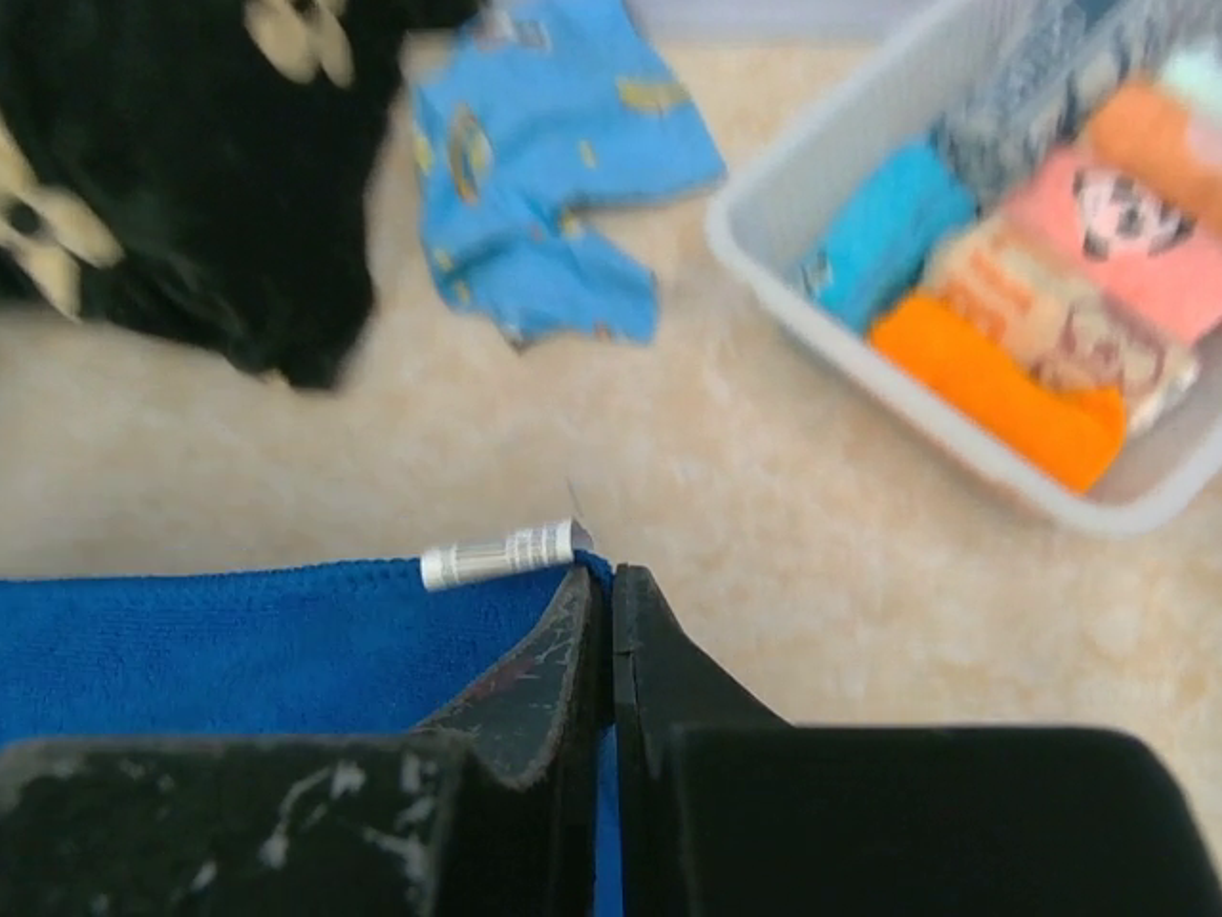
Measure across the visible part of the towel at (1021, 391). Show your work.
Actual size ~ 12.8 cm
Edges: (896, 308), (1115, 454)
Size in the image = sqrt((1115 - 896)**2 + (454 - 308)**2) = 263 px
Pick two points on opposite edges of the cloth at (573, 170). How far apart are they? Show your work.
Actual size ~ 20.5 cm
Edges: (421, 173), (723, 168)
Size in the image = sqrt((723 - 421)**2 + (173 - 168)**2) = 302 px
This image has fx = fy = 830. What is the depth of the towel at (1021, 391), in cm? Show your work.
Distance from the camera = focal length * actual size / size in the image = 830 * 12.8 / 263 = 40.4 cm
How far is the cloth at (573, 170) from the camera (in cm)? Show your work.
Distance from the camera = focal length * actual size / size in the image = 830 * 20.5 / 302 = 56.3 cm
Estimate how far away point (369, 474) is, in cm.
50.9
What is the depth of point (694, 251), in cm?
54.6
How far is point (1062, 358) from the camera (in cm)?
42.3
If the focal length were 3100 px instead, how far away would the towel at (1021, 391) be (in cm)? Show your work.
Distance from the camera = focal length * actual size / size in the image = 3100 * 12.8 / 263 = 150.9 cm
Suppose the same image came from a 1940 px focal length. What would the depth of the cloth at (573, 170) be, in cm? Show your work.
Distance from the camera = focal length * actual size / size in the image = 1940 * 20.5 / 302 = 131.7 cm
